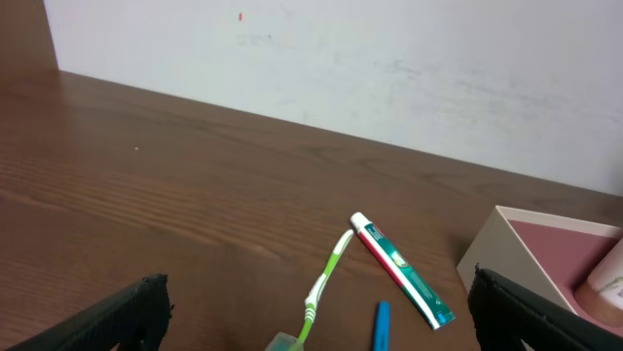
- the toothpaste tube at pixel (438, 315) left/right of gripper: Right
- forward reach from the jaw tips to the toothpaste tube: 133 mm
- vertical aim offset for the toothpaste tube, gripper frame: Down by 170 mm
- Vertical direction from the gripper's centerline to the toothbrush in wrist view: Down
